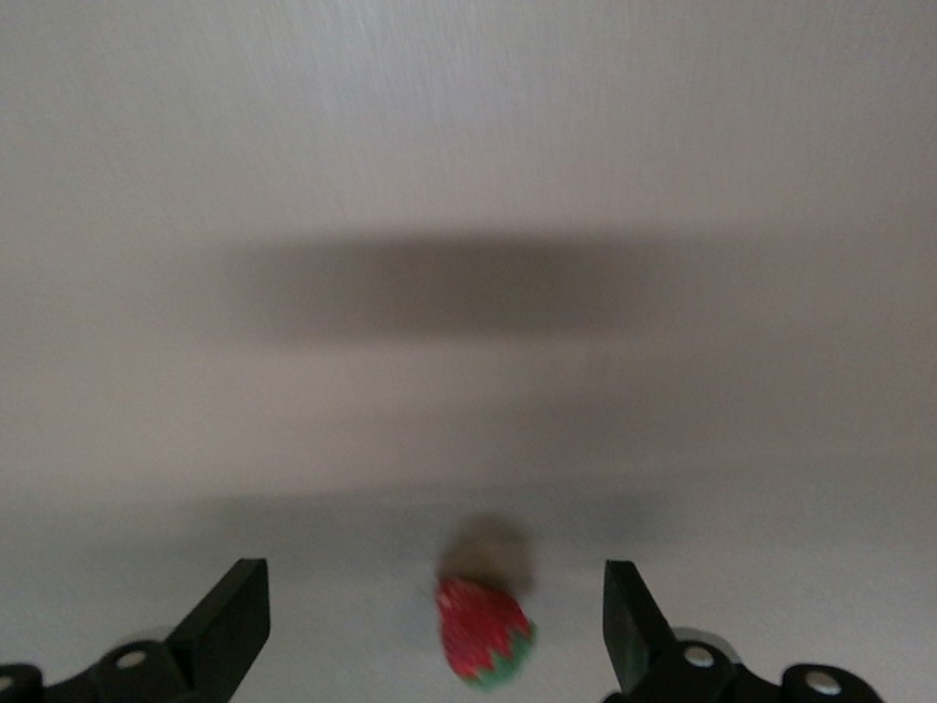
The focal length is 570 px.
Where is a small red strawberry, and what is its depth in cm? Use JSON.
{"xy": [486, 629], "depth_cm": 17.4}
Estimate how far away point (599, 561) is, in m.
0.20
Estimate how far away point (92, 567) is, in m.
0.19
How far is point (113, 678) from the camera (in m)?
0.10
